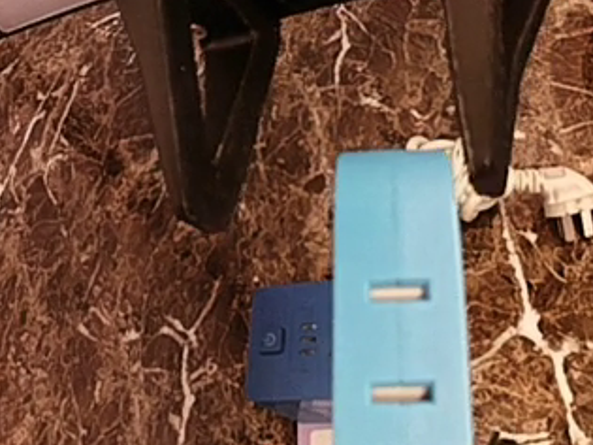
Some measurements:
I'd like the distance from the camera to point (484, 321). Reply in plain English. Answer: From the lens, point (484, 321) is about 0.367 m away.
Which one is less deep in the scene, the dark blue cube block located at (292, 353) or point (36, 225)? Reply in plain English. Answer: Out of the dark blue cube block located at (292, 353) and point (36, 225), closest to the camera is the dark blue cube block located at (292, 353).
I want to know how far point (121, 240) is from the camera. Reply in plain English. Answer: Point (121, 240) lies at roughly 0.491 m from the camera.
Depth estimate for point (93, 379), please. Reply in plain English. Answer: The camera is separated from point (93, 379) by 0.439 m.
What's the depth to point (112, 215)? Reply in plain English. Answer: Measured from the camera, point (112, 215) is 0.508 m away.
what is distance of point (407, 176) to the camera
Reply in plain English. Answer: The distance between the camera and point (407, 176) comes out to 0.082 m.
Is point (153, 332) less than 1 m away from where the picture was taken? Reply YES or NO. Answer: YES
